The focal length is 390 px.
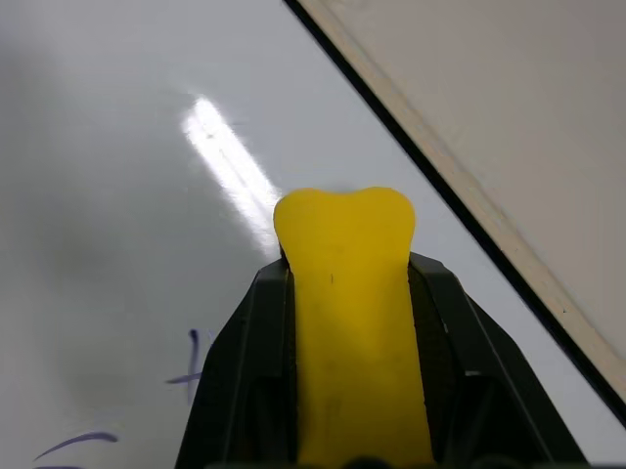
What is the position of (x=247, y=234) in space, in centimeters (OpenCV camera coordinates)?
(-1.8, 0.0, 11.8)

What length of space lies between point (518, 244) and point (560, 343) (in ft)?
0.102

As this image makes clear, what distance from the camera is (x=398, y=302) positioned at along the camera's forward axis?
0.088m

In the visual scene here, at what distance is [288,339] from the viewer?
0.231 ft

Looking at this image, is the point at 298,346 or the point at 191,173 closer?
the point at 298,346

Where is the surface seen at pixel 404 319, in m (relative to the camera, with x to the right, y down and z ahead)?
(0.022, 0.019, 0.086)

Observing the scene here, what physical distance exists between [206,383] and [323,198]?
0.051 meters

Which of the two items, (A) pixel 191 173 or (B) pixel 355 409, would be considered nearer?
(B) pixel 355 409

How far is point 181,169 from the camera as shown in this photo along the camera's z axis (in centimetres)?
12.1

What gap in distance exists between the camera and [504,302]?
0.372 feet

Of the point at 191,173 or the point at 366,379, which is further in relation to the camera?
the point at 191,173

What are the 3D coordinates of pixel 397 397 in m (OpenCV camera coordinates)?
(0.018, 0.033, 0.077)

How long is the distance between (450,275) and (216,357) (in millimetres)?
49

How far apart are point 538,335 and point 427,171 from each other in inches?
2.32

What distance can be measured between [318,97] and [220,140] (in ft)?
0.117

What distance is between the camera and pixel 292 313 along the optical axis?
0.082m

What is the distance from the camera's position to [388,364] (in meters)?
0.080

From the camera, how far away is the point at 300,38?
0.134 metres

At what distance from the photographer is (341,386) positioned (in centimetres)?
7.7

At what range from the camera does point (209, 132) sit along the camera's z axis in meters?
0.125

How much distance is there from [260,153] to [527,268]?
90 millimetres
